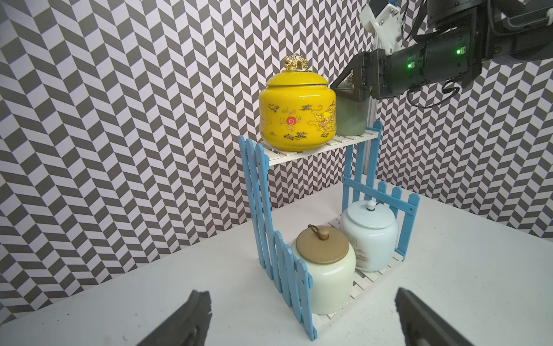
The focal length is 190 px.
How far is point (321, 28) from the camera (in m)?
0.622
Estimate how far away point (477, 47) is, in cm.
23.9
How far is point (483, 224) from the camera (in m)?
0.579
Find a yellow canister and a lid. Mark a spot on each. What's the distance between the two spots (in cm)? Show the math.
Yellow canister: at (298, 99), depth: about 26.8 cm
Lid: at (321, 243), depth: about 36.0 cm
Gap across the image: about 21.8 cm
Depth gap = 36.0 - 26.8 = 9.2 cm
Total distance = sqrt(gap across the image^2 + depth gap^2) = sqrt(21.8^2 + 9.2^2) = 23.7 cm
